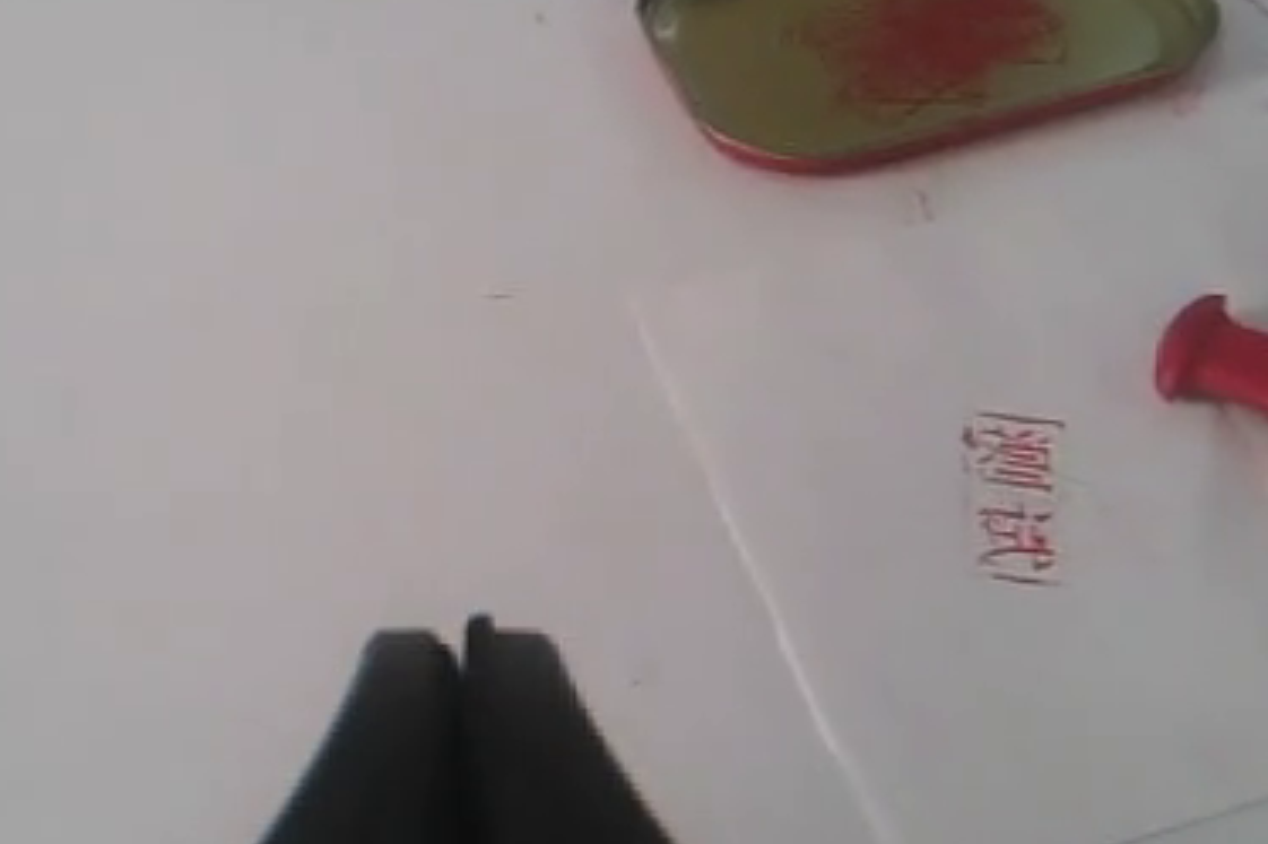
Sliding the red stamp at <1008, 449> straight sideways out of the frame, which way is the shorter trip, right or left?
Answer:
right
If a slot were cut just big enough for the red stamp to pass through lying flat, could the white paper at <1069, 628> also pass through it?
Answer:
no
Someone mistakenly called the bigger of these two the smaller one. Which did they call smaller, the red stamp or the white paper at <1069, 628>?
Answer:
the white paper
